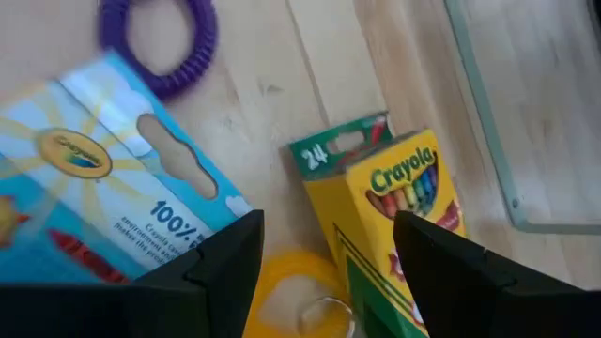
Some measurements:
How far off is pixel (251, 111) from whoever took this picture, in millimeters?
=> Roughly 136 millimeters.
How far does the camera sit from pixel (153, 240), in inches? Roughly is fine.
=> It's roughly 3 inches from the lens.
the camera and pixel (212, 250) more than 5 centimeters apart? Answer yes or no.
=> Yes.
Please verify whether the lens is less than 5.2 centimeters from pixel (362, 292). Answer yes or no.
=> No.
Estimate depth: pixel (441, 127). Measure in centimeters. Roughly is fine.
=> About 20 centimeters.
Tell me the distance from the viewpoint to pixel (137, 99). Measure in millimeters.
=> Close to 89 millimeters.
